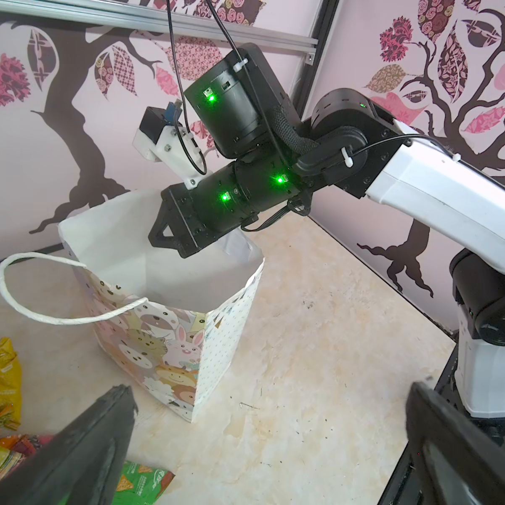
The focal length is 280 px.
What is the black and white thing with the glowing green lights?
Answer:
It is a robot arm with a gripper on its end.
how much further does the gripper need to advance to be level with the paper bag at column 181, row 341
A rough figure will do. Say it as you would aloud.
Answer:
one hundred seventy-six millimetres
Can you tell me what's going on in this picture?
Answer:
A black and white robot arm reaches over an open paper bag with cartoon animals on it, on a pale tabletop with some colorful packets nearby and tree-patterned walls behind.
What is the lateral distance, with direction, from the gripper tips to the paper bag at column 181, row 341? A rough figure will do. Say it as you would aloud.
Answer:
left: ninety-three millimetres
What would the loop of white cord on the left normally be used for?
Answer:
Carrying the bag
